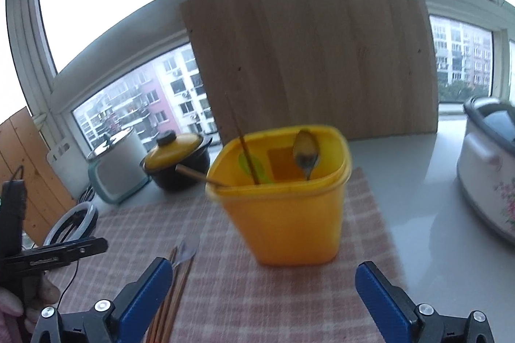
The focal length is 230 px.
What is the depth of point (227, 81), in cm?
44.0
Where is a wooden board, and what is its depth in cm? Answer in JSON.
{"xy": [335, 47], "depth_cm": 37.0}
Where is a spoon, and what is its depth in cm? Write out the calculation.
Location: (307, 152)
Opposite edges: (293, 155), (319, 154)
Span in pixels = √((319 − 293)² + (155 − 154)²) = 26 px
Actual span ≈ 3.2 cm
Distance = focal length × actual span / span in pixels = 230 × 3.2 / 26 = 28.3 cm
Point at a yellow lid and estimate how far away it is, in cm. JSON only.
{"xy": [173, 147], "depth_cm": 46.1}
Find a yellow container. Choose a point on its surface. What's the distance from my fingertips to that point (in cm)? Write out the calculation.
Where the fingertips would meet: at (263, 256), depth ≈ 12.9 cm
Yellow container: at (288, 218), depth ≈ 21.0 cm
Forward = object depth − fingertip depth = 21.0 − 12.9 = 8.1 cm
Right of the fingertips ≈ 2.5 cm
Down from the fingertips ≈ -1.4 cm
Total distance = √(forward² + right² + down²) = √(8.1² + 2.5² + (-1.4)²) = 8.6 cm
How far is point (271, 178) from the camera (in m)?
0.309
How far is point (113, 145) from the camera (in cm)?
47.9
